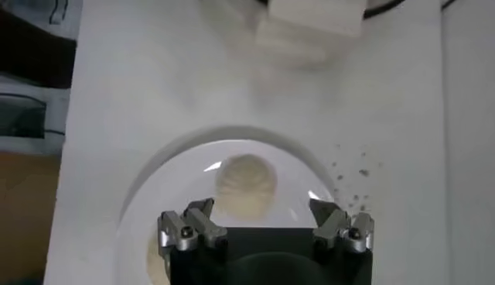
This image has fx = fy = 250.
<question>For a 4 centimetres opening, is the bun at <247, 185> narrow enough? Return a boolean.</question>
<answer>False</answer>
